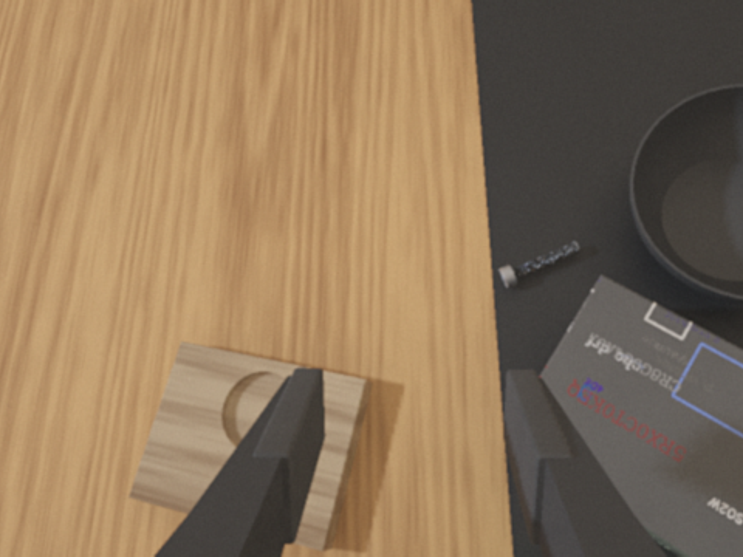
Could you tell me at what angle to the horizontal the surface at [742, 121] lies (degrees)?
58
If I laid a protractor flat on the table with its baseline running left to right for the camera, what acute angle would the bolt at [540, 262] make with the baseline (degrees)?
20
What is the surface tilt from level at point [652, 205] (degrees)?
47
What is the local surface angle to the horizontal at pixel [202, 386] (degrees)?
0
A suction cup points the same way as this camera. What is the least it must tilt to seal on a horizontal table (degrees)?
23
